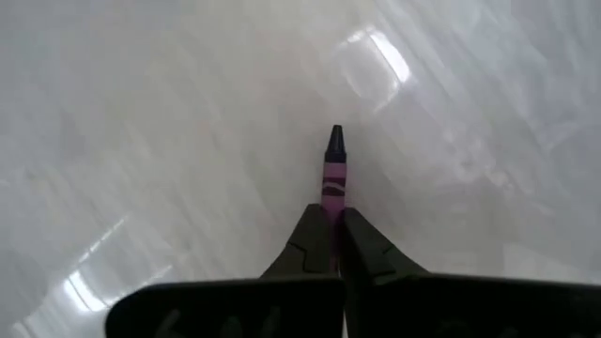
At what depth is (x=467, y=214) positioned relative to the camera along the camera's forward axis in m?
0.090

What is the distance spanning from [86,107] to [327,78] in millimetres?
81

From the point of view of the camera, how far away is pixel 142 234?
102 mm

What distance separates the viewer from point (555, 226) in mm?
88

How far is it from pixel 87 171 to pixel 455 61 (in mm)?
123

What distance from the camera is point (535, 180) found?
8.7 centimetres

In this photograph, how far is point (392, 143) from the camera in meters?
0.091

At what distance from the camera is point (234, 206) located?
98mm

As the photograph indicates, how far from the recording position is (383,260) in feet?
0.229

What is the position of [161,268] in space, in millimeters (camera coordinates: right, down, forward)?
(-48, 33, 103)

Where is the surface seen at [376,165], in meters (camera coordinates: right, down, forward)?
(0.021, -0.002, 0.092)

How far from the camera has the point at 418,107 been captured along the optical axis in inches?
3.53

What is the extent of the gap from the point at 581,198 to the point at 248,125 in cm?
10.0

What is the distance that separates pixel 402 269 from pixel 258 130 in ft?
0.188
